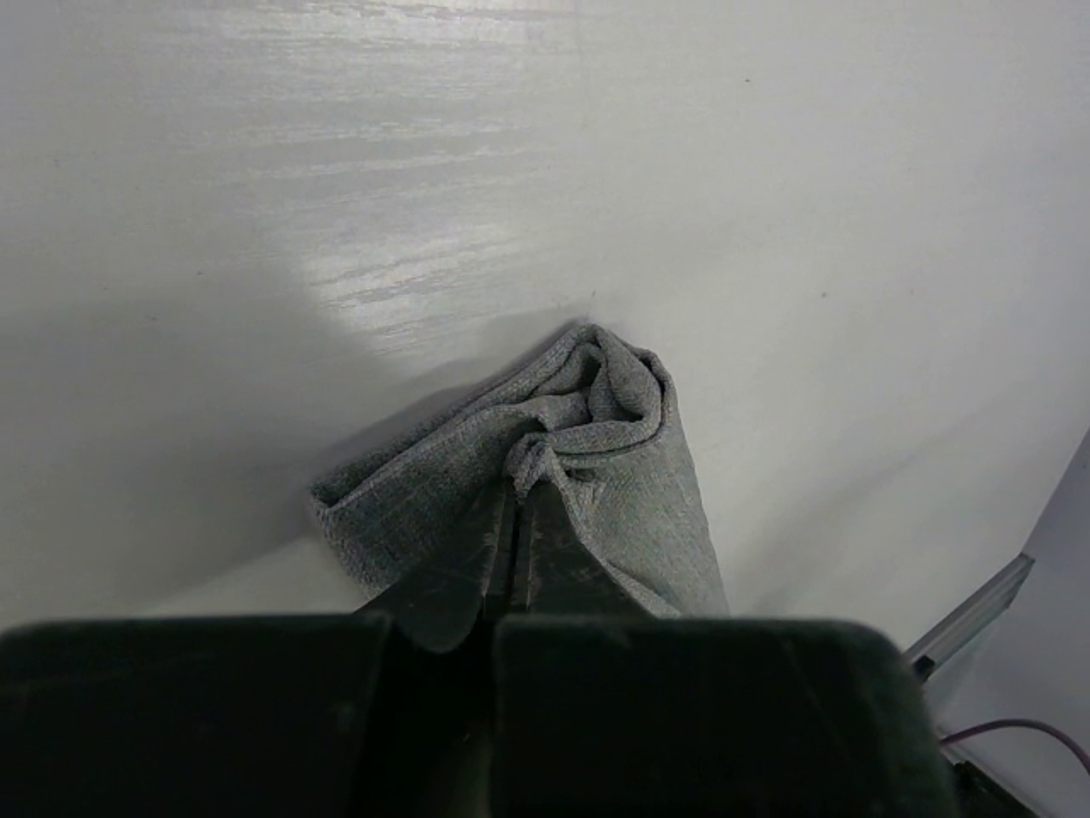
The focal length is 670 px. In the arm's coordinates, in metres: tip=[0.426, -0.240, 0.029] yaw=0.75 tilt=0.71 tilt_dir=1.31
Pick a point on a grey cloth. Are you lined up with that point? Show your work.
Grey cloth: pixel (585, 418)
Spot straight below the gripper: (492, 464)
Error right in the picture ~ 0.018 m
Error up in the picture ~ 0.012 m
Picture right, in the arm's axes = (cos(yaw), sin(yaw)) = (cos(0.75), sin(0.75)) = (0.732, 0.682)
Picture up, in the arm's axes = (-sin(yaw), cos(yaw)) = (-0.682, 0.732)
Move = error right * picture right + error up * picture up = 0.018 * (0.732, 0.682) + 0.012 * (-0.682, 0.732) = (0.005, 0.021) m
Target = tip + move = (0.426, -0.240) + (0.005, 0.021) = (0.431, -0.219) m
Length of the move = sqrt(0.005**2 + 0.021**2) = 0.022 m
Lined up (within 0.02 m)? 0.022 >= 0.02, so no
